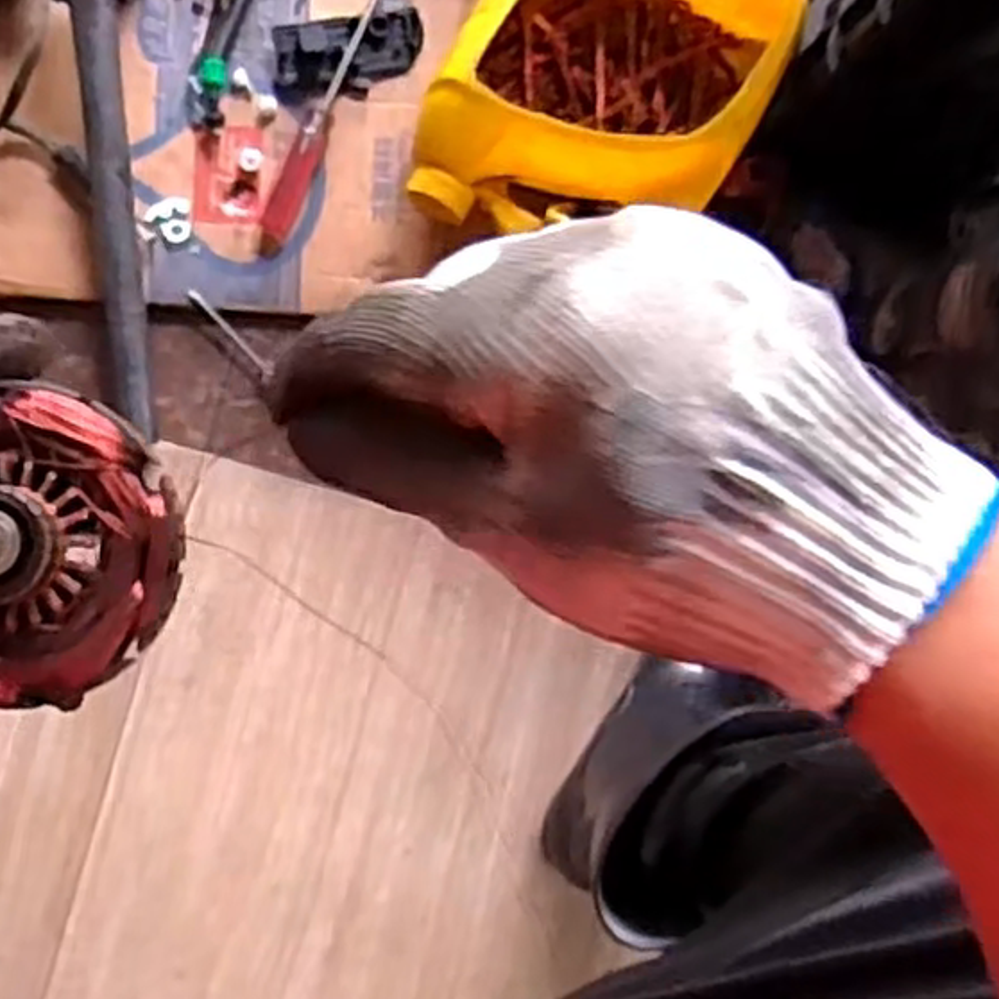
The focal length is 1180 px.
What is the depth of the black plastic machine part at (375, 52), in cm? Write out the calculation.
Opposite edges: (273, 68), (424, 37)
Real span ≈ 9.9 cm
Span in the image = √((424 - 273)² + (68 - 37)²) = 154 px
Depth = focal length × real span / span in the image = 1180 × 9.9 / 154 = 75.9 cm
